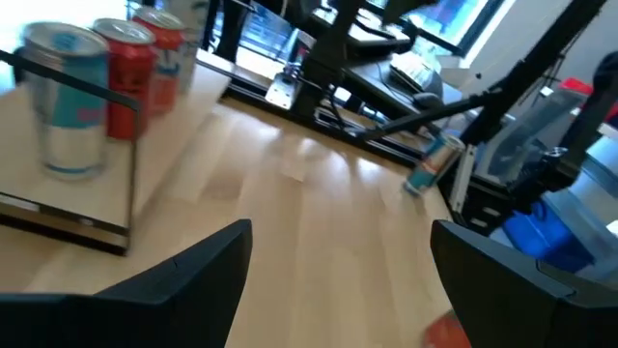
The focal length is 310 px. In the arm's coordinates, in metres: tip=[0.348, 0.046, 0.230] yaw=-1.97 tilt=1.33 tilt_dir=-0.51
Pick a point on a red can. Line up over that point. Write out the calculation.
Red can: at (159, 20)
Spot straight below the gripper: below the image
Gap right in the image: about -0.181 m
Gap up in the image: about 0.323 m
Image right, in the arm's axes = (cos(yaw), sin(yaw)) = (cos(-1.97), sin(-1.97)) = (-0.389, -0.921)
Image up, in the arm's axes = (-sin(yaw), cos(yaw)) = (0.921, -0.389)
Move = gap right * image right + gap up * image up = -0.181 * (-0.389, -0.921) + 0.323 * (0.921, -0.389) = (0.368, 0.041) m
New position = tip + move = (0.348, 0.046) + (0.368, 0.041) = (0.716, 0.087) m
Distance to move = sqrt(0.368^2 + 0.041^2) = 0.370 m
Lined up to begin with (within 0.02 m)? 0.370 >= 0.02, so no
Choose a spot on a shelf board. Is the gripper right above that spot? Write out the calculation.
Shelf board: at (93, 197)
Spot straight below the gripper: below the image
Gap right in the image: about -0.160 m
Gap up in the image: about 0.153 m
Image right, in the arm's axes = (cos(yaw), sin(yaw)) = (cos(-1.97), sin(-1.97)) = (-0.389, -0.921)
Image up, in the arm's axes = (-sin(yaw), cos(yaw)) = (0.921, -0.389)
Move = gap right * image right + gap up * image up = -0.160 * (-0.389, -0.921) + 0.153 * (0.921, -0.389) = (0.203, 0.088) m
New position = tip + move = (0.348, 0.046) + (0.203, 0.088) = (0.551, 0.134) m
Distance to move = sqrt(0.203^2 + 0.088^2) = 0.221 m
Lined up (within 0.02 m)? 0.221 >= 0.02, so no
